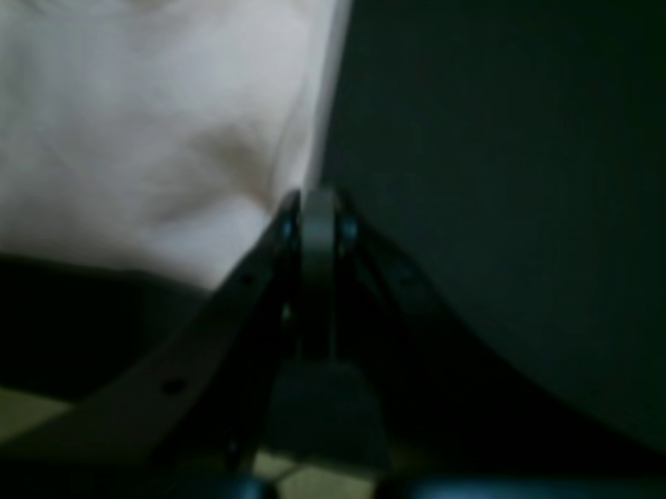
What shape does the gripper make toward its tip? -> It narrows to a point, like a wedge.
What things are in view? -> Pale cloth, dark surface, dark gripper
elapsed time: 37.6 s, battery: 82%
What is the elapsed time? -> The elapsed time is 37.6 s.
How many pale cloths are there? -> There is one pale cloth.
From where this photo was taken, how far away is point 644,47? Answer in a sentence. -> The camera is 17.6 centimetres from point 644,47.
Say the depth of the point near 546,204. Answer in a sentence. -> It's roughly 18.6 centimetres from the lens.
please estimate depth for point 470,123
Tell me briefly. -> About 18.3 centimetres from the camera.
